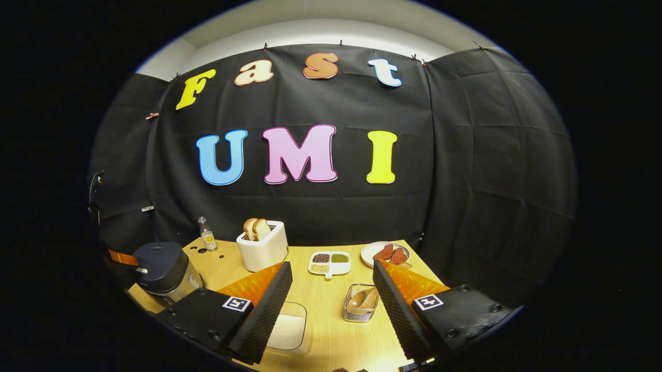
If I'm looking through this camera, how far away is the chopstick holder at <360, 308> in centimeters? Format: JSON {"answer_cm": 27}
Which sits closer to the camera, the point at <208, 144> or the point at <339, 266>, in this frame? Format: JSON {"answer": "point at <339, 266>"}
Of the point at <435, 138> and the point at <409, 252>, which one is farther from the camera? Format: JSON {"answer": "point at <435, 138>"}
